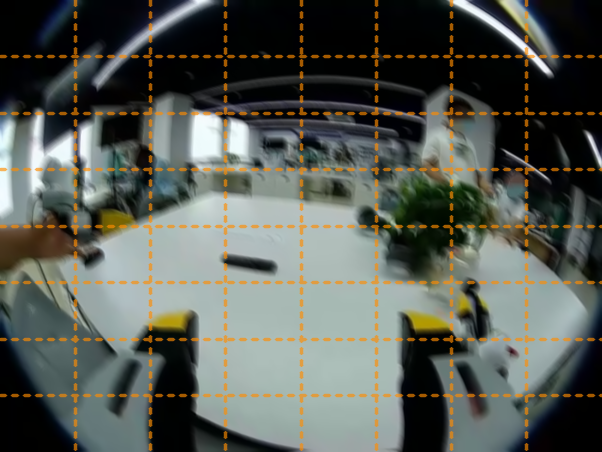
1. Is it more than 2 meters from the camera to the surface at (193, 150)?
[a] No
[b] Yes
[b] Yes
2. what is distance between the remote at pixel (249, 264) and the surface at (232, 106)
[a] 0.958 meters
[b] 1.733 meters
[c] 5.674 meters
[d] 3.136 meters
[c] 5.674 meters
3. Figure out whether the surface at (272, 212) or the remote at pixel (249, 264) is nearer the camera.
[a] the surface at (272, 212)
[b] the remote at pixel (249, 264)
[b] the remote at pixel (249, 264)
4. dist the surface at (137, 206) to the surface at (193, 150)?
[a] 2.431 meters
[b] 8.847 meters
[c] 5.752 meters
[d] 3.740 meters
[d] 3.740 meters
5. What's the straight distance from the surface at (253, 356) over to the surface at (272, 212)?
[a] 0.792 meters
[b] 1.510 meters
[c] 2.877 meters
[a] 0.792 meters
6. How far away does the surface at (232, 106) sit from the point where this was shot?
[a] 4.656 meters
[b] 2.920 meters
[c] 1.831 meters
[a] 4.656 meters
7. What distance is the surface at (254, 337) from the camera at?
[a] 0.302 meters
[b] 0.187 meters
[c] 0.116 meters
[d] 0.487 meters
[a] 0.302 meters
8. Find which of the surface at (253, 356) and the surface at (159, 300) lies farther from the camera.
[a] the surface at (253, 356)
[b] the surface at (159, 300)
[b] the surface at (159, 300)
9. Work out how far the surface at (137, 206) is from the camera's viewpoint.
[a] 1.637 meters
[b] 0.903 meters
[a] 1.637 meters
